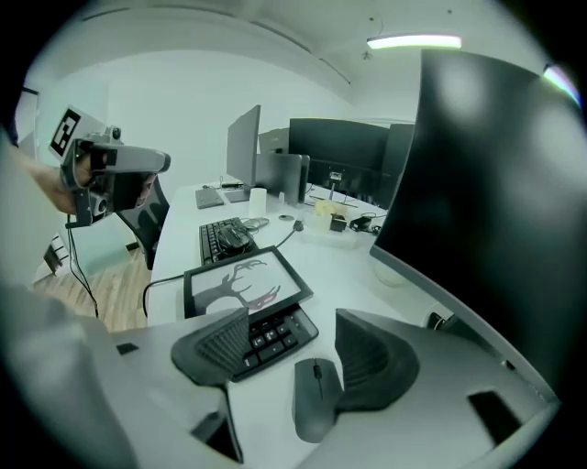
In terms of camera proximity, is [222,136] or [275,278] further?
[222,136]

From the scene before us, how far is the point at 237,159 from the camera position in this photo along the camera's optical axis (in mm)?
649

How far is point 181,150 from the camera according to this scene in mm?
1154

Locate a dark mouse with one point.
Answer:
[315, 396]

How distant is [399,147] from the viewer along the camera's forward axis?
0.412 metres

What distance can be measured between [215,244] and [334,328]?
1.062 ft

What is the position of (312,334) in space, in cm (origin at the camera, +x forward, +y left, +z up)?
(17.7, -2.8, -14.2)

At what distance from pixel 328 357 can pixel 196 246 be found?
411mm

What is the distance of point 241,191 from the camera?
2.803 feet

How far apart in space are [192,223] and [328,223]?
50.3cm

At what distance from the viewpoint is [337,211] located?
0.587m

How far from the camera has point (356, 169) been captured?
2.091ft

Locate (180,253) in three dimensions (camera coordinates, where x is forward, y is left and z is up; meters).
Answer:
(0.321, 0.313, -0.043)

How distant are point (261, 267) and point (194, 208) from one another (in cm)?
57.4

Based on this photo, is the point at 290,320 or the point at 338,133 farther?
the point at 338,133

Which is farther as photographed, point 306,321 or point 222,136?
point 222,136

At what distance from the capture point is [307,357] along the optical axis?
0.162m

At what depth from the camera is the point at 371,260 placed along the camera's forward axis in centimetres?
37.2
